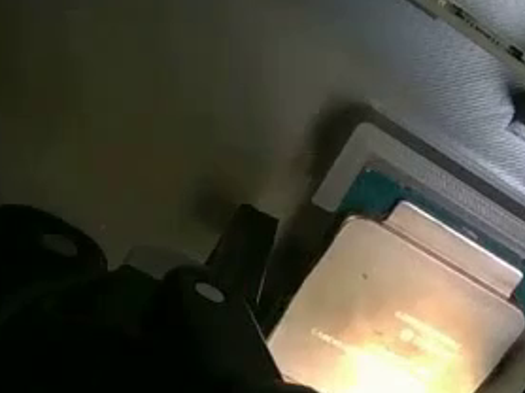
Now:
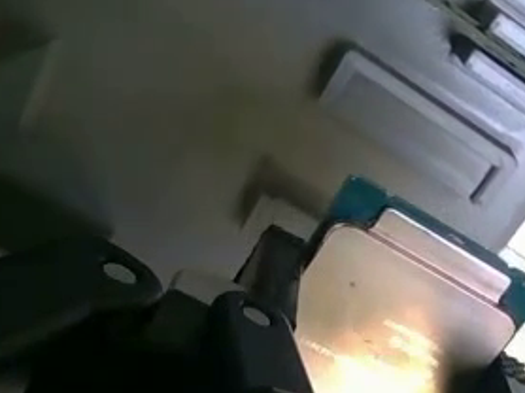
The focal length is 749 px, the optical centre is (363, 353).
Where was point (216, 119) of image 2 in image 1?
[167, 216]
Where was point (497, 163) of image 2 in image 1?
out of view
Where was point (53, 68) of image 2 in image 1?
out of view
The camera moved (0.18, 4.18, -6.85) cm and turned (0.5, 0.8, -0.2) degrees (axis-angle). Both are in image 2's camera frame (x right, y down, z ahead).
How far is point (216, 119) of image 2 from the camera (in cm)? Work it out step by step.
In image 1: (167, 216)
Lens distortion: small
Without the rotation = (167, 216) rotated by (-0.5, -0.8, 0.2) degrees = (157, 222)
Parallax in y = 222 - 119 = 103 px
Pixels from centre = 222 - 353 = -131 px
Depth = (focal length · move down - pixels from centre · move ahead) / parallax = (749 · 4.18 - (-131) · (-6.85)) / 103 = (3130.82 - 897.35) / 103 = 2233.47 / 103 = 21.7 cm
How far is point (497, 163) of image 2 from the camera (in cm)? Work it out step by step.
In image 1: out of view, so can't triangulate
Depth by eye ≈ 21.4 cm
